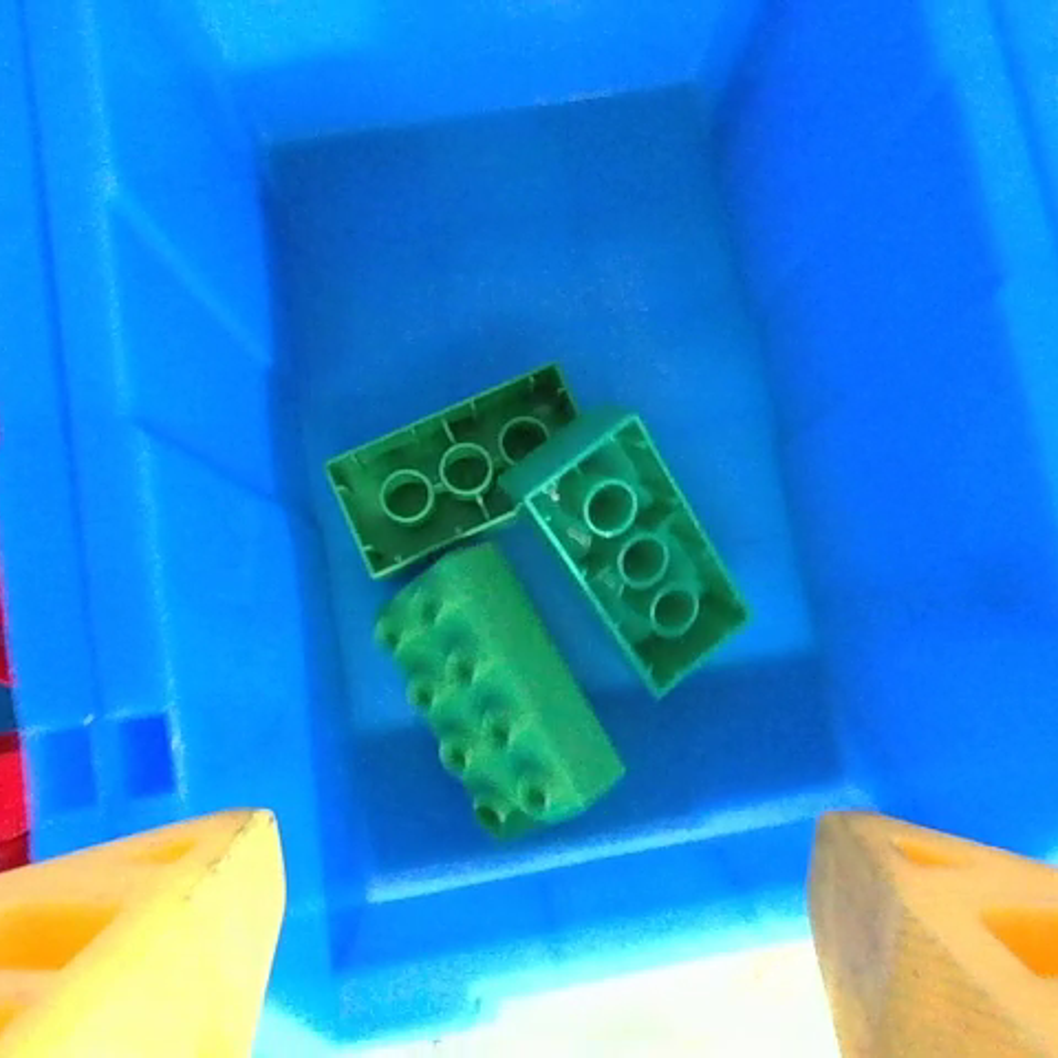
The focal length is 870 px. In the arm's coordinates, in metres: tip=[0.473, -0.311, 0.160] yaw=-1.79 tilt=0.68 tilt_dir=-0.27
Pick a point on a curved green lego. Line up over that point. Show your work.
Curved green lego: pixel (492, 684)
Going straight down, the gripper lands at: (523, 737)
Offset right in the picture ≈ -0.008 m
Offset up in the picture ≈ 0.012 m
Picture right, in the arm's axes = (cos(yaw), sin(yaw)) = (cos(-1.79), sin(-1.79)) = (-0.217, -0.976)
Picture up, in the arm's axes = (-sin(yaw), cos(yaw)) = (0.976, -0.217)
Move = offset right × picture right + offset up × picture up = -0.008 × (-0.217, -0.976) + 0.012 × (0.976, -0.217) = (0.013, 0.005) m
Goal = tip + move = (0.473, -0.311) + (0.013, 0.005) = (0.486, -0.306) m
Distance to move = √(0.013² + 0.005²) = 0.014 m
Lined up to begin with (within 0.02 m)? 0.014 < 0.02, so yes
